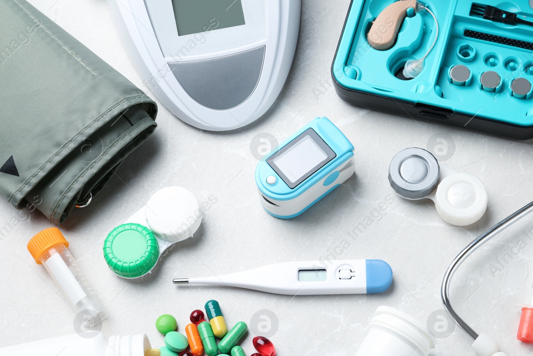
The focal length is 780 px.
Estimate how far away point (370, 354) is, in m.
0.424
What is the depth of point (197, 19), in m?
0.478
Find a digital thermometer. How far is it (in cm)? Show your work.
Location: (309, 278)
Edges: (173, 280), (391, 276)
Size in pixels = sqrt((391 - 173)^2 + (280 - 276)^2) = 218 px
Actual size ≈ 12.6 cm
Distance = focal length * actual size / size in pixels = 780 * 12.6 / 218 = 45.1 cm
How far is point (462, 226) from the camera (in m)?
0.466
